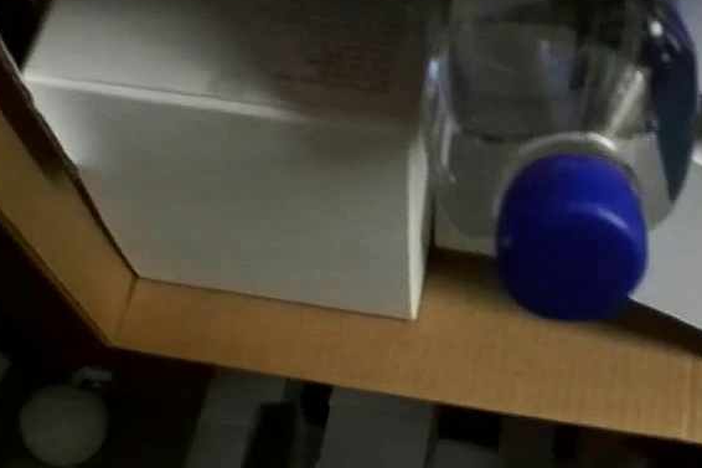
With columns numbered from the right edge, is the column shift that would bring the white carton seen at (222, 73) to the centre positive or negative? Negative.
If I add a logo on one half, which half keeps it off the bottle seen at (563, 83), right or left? Left.
